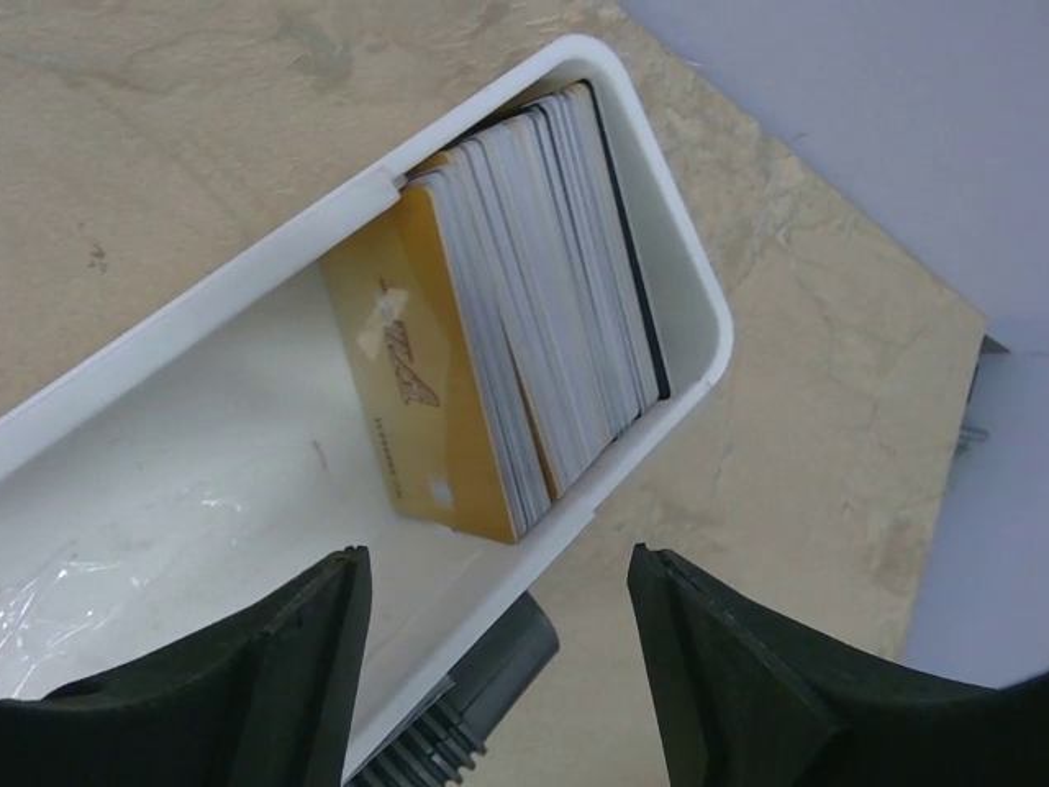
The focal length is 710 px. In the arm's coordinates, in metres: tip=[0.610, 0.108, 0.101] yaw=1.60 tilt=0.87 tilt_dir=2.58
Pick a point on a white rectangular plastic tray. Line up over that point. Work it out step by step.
White rectangular plastic tray: pixel (169, 482)
Spot straight below the gripper: (362, 517)
Offset right in the image ≈ -0.052 m
Offset up in the image ≈ 0.015 m
Image right, in the arm's axes = (cos(yaw), sin(yaw)) = (cos(1.60), sin(1.60)) = (-0.029, 1.000)
Image up, in the arm's axes = (-sin(yaw), cos(yaw)) = (-1.000, -0.029)
Move = offset right * image right + offset up * image up = -0.052 * (-0.029, 1.000) + 0.015 * (-1.000, -0.029) = (-0.013, -0.052) m
Goal = tip + move = (0.610, 0.108) + (-0.013, -0.052) = (0.597, 0.056) m
Distance to move = sqrt((-0.013)^2 + (-0.052)^2) = 0.054 m
Lined up to begin with (within 0.02 m)? 0.054 >= 0.02, so no
